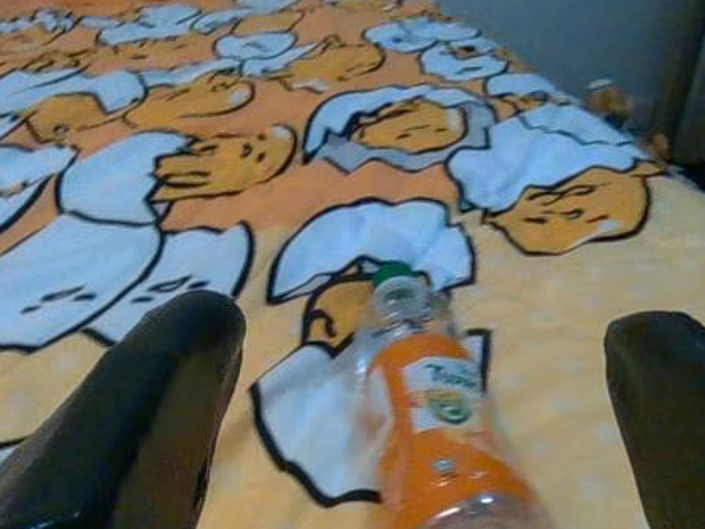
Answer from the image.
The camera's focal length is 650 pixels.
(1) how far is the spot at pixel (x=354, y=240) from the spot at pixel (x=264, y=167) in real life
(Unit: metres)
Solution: 0.15 m
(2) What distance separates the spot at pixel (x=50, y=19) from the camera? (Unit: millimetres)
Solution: 1009 mm
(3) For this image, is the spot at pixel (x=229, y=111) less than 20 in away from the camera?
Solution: nope
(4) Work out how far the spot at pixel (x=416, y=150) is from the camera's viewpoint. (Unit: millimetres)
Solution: 563 mm
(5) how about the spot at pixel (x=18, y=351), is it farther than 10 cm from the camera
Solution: yep
